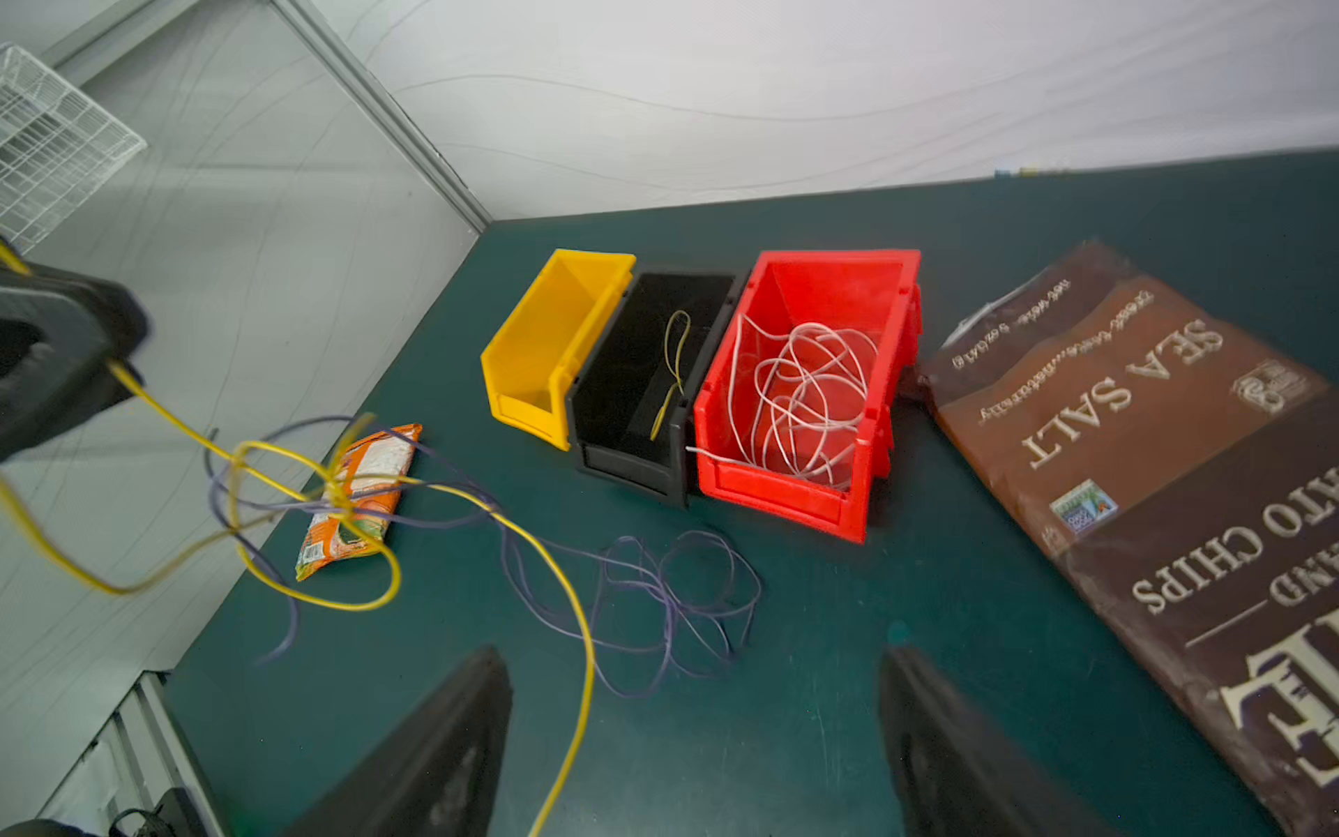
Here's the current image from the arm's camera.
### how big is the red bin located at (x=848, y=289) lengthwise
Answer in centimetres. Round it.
19

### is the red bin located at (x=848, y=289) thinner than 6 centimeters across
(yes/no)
No

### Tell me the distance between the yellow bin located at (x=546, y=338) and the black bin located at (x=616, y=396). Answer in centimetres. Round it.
14

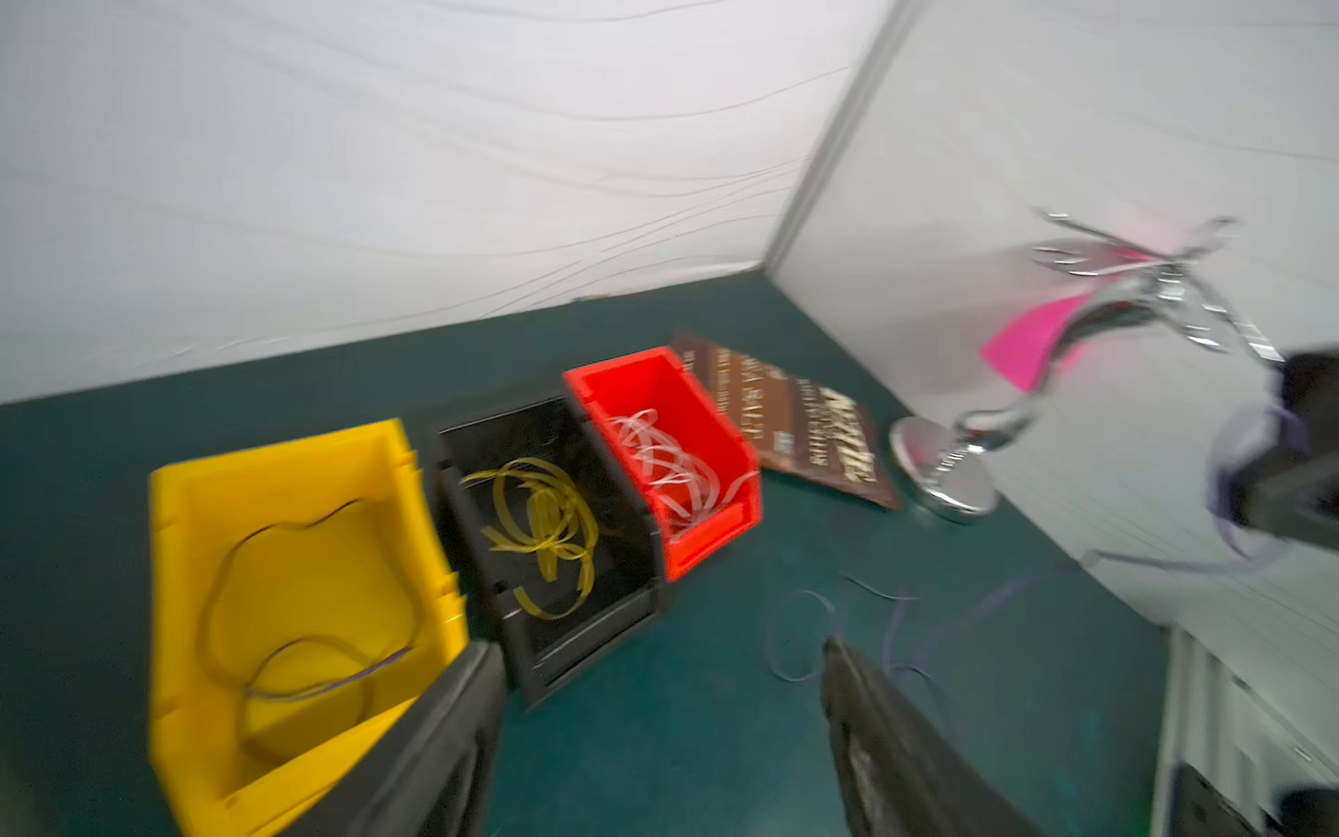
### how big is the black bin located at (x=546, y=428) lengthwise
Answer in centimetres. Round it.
18

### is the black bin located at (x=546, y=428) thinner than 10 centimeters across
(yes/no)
No

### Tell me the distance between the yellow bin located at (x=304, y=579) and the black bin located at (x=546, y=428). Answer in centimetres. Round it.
19

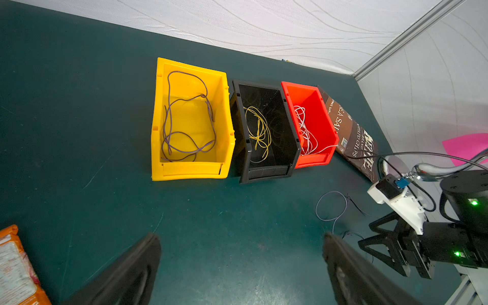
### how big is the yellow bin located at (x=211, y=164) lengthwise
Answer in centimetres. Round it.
18

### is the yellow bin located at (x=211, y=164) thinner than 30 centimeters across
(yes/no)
Yes

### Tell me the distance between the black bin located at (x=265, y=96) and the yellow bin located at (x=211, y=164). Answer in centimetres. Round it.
20

